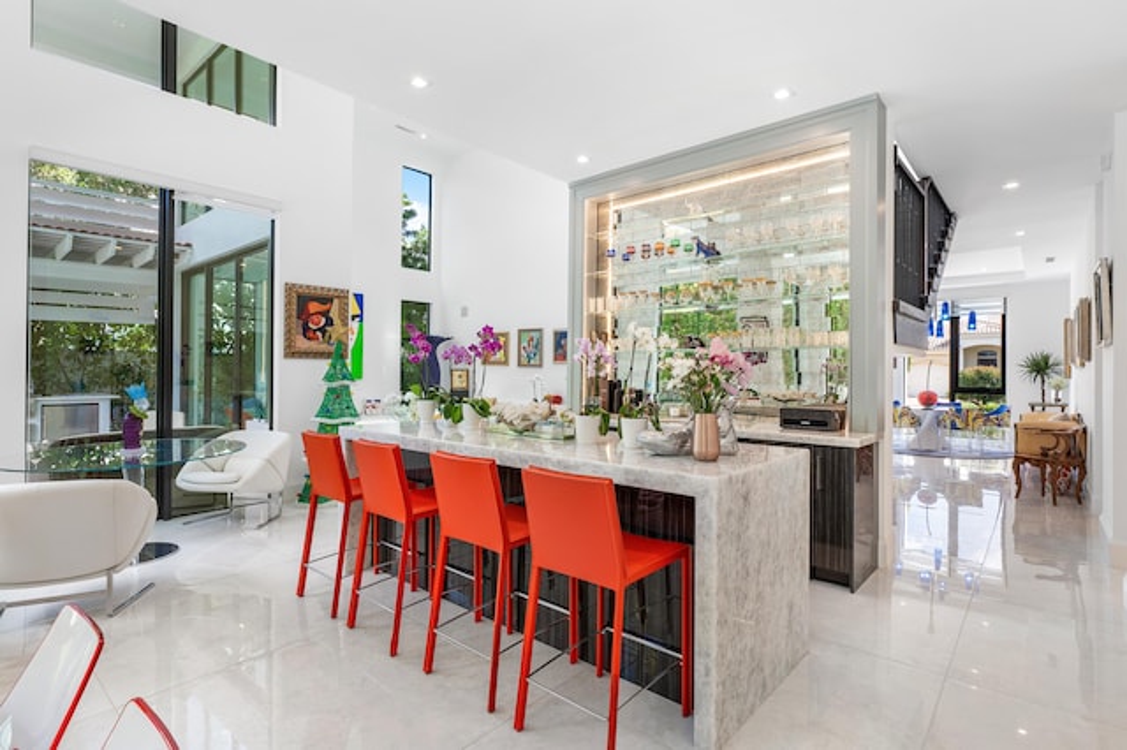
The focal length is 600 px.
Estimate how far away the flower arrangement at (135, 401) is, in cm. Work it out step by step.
Edges: (137, 383), (143, 420)
Physical span ≈ 25.2 cm
Span in pixels = √((143 − 137)² + (420 − 383)²) = 37 px
Distance = focal length × physical span / span in pixels = 600 × 25.2 / 37 = 408.6 cm
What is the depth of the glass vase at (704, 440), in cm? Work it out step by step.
Edges: (706, 413), (706, 461)
Physical span ≈ 19.6 cm
Span in pixels = 461 − 413 = 48 px
Distance = focal length × physical span / span in pixels = 600 × 19.6 / 48 = 245.0 cm
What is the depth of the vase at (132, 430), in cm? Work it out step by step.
Edges: (132, 411), (129, 450)
Physical span ≈ 25.8 cm
Span in pixels = √((132 − 129)² + (450 − 411)²) = 39 px
Distance = focal length × physical span / span in pixels = 600 × 25.8 / 39 = 396.9 cm
